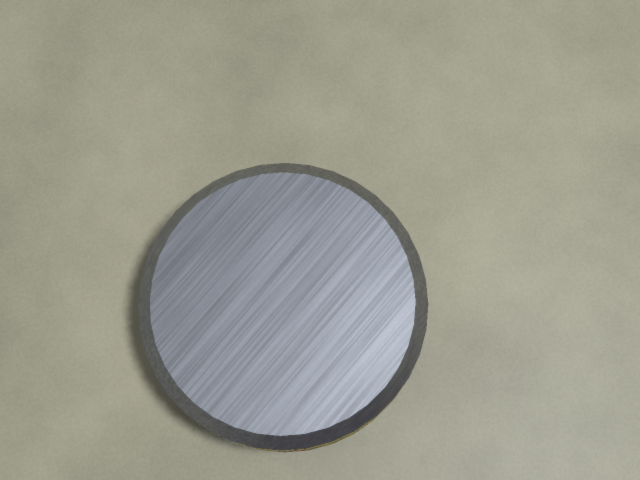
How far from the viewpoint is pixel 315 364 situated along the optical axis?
0.325 metres

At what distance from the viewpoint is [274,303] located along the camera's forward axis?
0.329 meters

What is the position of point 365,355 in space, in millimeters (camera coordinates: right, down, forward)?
(13, 33, 326)

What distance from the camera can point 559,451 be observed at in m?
0.354

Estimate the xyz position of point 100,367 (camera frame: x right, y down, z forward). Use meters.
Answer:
(-0.070, 0.040, 0.361)

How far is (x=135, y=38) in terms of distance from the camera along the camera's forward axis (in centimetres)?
38.3

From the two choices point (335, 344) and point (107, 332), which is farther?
point (107, 332)

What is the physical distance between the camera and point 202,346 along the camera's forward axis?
32.7cm

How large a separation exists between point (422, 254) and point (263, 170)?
2.47 inches

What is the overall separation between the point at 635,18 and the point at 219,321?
0.176 m

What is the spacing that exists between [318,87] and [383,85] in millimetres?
22

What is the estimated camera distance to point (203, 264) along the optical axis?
1.087ft

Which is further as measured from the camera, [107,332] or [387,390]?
[107,332]

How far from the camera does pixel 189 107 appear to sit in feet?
1.239

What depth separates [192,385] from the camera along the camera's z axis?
324 mm

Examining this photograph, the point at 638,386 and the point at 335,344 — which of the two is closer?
the point at 335,344

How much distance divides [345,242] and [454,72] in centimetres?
8.2

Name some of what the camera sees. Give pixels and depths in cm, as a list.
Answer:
- can [283, 307]: 32.9 cm
